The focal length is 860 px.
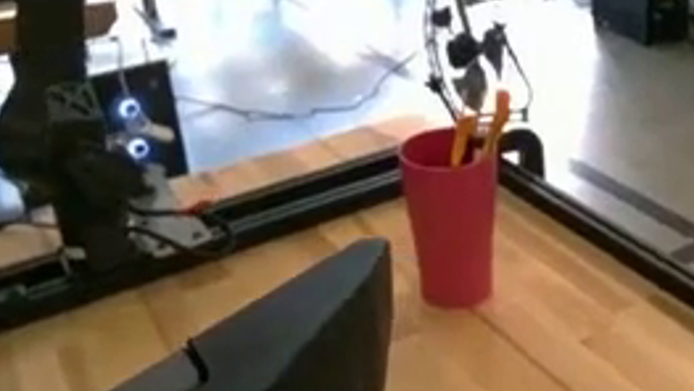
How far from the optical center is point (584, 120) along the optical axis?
2.954 m

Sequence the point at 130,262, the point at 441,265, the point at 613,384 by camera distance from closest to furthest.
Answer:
the point at 613,384
the point at 441,265
the point at 130,262

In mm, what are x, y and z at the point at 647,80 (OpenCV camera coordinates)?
(1172, -447, 3205)

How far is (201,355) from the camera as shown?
78mm

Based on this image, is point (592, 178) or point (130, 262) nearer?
point (130, 262)

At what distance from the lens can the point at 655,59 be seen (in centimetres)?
339.4

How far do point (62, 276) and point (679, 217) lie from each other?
1896mm

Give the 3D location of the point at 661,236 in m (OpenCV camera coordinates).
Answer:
(0.847, 0.115, 2.233)

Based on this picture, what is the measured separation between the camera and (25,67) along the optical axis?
2.338 feet

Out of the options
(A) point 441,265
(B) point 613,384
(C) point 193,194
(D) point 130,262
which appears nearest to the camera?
(B) point 613,384

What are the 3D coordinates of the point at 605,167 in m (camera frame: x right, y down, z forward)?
(0.816, -0.085, 2.633)

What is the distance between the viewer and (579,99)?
123.08 inches

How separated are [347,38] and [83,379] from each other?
3.310 m

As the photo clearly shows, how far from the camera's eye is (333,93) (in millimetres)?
3308

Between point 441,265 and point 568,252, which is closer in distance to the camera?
point 441,265

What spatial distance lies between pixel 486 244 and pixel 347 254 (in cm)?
59.3

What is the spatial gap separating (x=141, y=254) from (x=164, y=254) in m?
0.019

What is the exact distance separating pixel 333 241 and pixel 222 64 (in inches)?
118.70

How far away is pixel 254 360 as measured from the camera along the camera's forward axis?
76 millimetres

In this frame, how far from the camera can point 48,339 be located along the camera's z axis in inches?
29.14

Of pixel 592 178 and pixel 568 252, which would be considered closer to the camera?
pixel 568 252

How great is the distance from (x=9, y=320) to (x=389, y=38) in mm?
3197

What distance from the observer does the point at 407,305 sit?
71.0 centimetres
